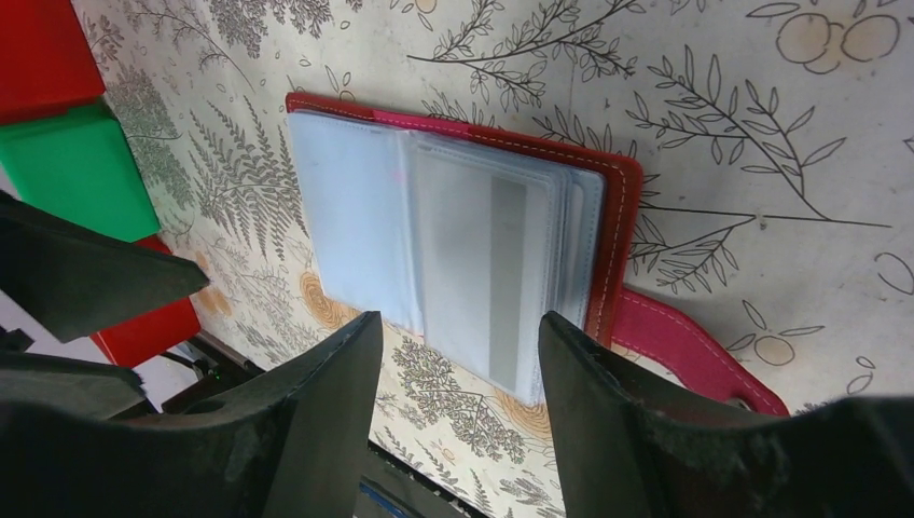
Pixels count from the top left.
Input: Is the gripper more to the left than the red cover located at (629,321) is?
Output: yes
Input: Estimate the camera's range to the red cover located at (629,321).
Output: approximately 14.7 cm
